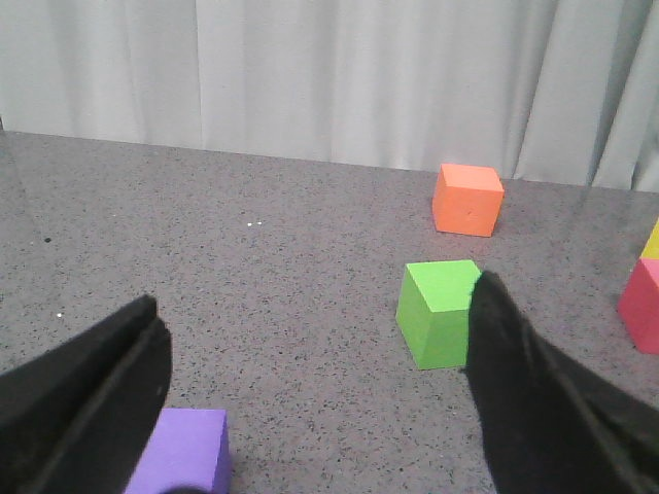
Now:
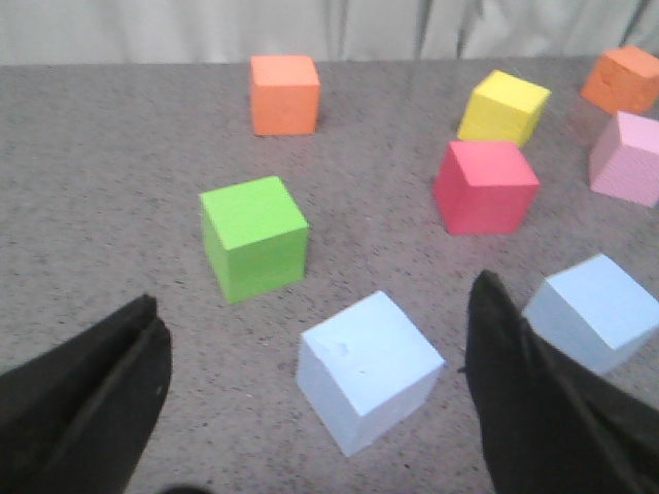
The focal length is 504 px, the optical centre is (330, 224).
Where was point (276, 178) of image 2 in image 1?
[474, 263]
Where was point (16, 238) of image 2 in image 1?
[245, 281]
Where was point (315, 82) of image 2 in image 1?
[500, 190]
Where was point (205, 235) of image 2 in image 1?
[403, 303]
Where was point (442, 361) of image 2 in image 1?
hidden
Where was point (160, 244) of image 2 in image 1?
[357, 306]
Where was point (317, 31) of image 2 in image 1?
[496, 151]
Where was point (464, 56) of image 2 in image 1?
[639, 188]
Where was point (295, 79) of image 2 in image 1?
[483, 186]
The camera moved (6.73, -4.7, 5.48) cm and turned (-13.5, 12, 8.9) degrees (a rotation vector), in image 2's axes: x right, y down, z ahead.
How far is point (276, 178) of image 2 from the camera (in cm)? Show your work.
Same point in image 1: (474, 263)
Lens distortion: small
Corrected for the turn = (474, 263) rotated by (13.5, -12, -8.9) degrees = (361, 130)
Parallax in x = 361 − 276 = 85 px
Pixels from centre = 361 − 330 = 31 px
Depth = (focal length × move right − pixels from centre × move ahead) / parallax = (504 × 6.73 − 31 × 5.48) / 85 = (3391.92 − 169.88) / 85 = 3222.04 / 85 = 37.9 cm
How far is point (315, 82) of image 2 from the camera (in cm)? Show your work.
Same point in image 1: (500, 190)
Lens distortion: small
Corrected for the turn = (500, 190) rotated by (13.5, -12, -8.9) degrees = (378, 53)
Parallax in x = 378 − 315 = 63 px
Pixels from centre = 378 − 330 = 48 px
Depth = (focal length × move right − pixels from centre × move ahead) / parallax = (504 × 6.73 − 48 × 5.48) / 63 = (3391.92 − 263.04) / 63 = 3128.88 / 63 = 49.7 cm
